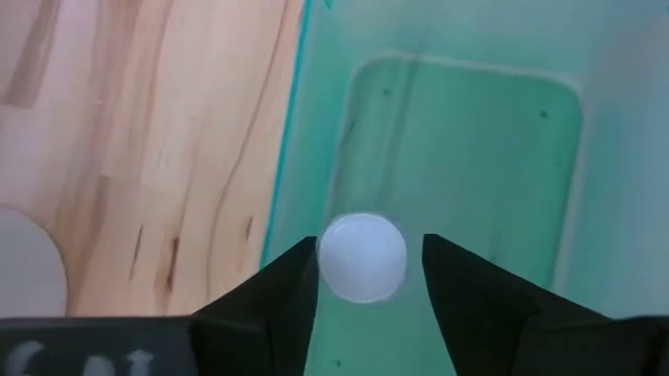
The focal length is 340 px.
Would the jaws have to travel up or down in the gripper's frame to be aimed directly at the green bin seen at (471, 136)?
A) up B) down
A
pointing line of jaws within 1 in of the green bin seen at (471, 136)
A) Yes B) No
B
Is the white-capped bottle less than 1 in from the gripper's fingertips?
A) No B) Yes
B
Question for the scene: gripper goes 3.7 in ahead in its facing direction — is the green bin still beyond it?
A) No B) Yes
A
